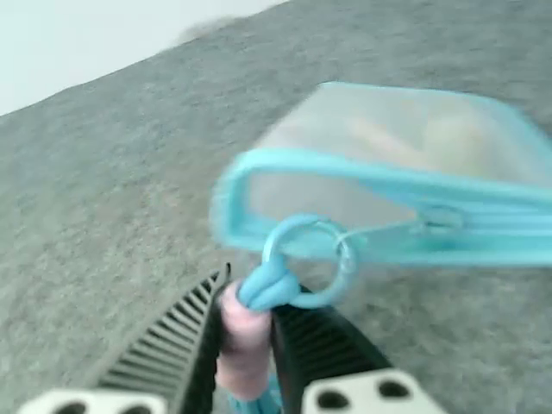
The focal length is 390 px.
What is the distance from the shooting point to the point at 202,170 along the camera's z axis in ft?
0.97

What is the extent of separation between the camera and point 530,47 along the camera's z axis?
294 mm

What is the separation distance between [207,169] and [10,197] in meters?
0.17

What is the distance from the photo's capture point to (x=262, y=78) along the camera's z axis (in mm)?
349

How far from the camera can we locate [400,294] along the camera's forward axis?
0.673 feet

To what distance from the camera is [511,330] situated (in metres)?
0.18

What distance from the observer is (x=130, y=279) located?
0.25 m

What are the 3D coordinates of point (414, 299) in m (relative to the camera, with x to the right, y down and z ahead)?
(0.072, 0.047, 0.202)

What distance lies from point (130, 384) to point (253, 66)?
0.33 metres

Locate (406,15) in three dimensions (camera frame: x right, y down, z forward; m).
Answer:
(0.120, -0.178, 0.359)

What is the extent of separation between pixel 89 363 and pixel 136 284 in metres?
0.05

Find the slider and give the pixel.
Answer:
(440, 220)

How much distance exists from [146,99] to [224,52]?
0.299ft

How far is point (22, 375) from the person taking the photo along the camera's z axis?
22.6cm

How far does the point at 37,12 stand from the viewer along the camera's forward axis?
1.188 feet

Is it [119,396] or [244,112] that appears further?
[244,112]

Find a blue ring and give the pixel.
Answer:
(338, 244)

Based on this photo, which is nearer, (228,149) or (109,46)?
(228,149)

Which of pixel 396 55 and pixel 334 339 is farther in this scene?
pixel 396 55
